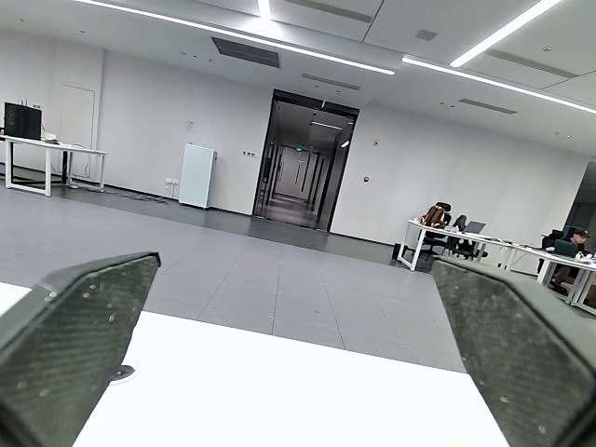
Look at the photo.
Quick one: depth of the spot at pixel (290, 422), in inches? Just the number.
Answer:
12.7
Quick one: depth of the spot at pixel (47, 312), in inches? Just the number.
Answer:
2.1
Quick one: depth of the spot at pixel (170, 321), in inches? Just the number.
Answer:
18.2
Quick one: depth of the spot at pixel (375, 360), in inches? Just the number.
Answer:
18.4
